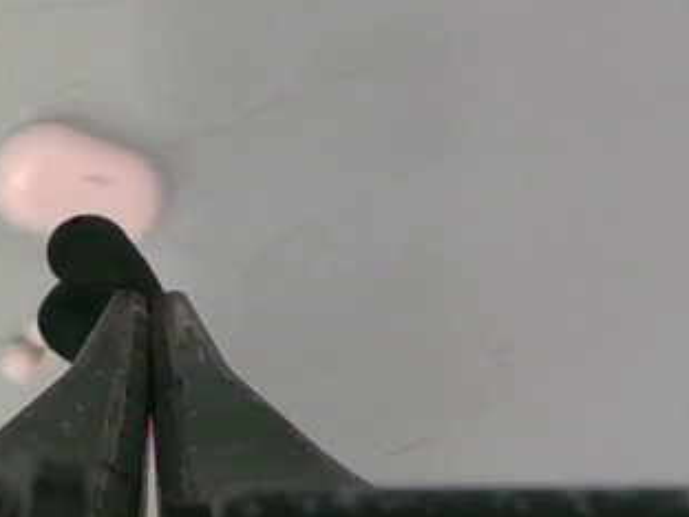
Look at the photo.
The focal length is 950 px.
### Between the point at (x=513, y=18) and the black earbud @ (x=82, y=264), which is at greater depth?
the point at (x=513, y=18)

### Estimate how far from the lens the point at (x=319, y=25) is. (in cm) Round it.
~39 centimeters

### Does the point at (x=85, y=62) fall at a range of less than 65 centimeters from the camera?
yes

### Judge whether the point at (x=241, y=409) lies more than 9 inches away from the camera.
no

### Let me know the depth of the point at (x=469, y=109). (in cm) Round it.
~46 centimeters

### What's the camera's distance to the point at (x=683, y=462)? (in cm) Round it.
~68 centimeters

